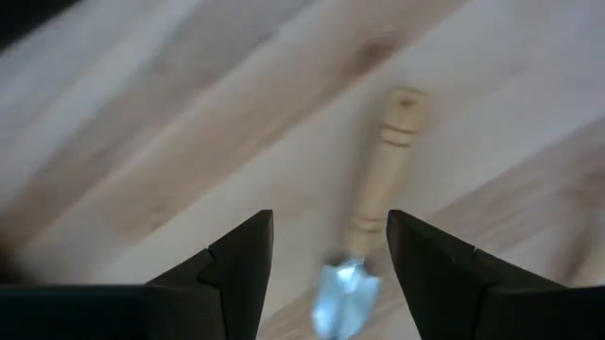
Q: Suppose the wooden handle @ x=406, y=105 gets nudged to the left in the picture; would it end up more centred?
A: Yes.
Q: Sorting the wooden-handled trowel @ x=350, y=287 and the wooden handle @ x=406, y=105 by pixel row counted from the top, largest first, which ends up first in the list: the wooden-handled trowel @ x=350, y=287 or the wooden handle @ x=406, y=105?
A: The wooden-handled trowel.
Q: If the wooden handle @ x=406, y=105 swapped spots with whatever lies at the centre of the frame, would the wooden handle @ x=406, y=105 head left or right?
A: Left.
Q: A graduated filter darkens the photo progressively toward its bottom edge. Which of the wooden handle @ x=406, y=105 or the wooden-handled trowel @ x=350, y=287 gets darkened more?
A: The wooden-handled trowel.
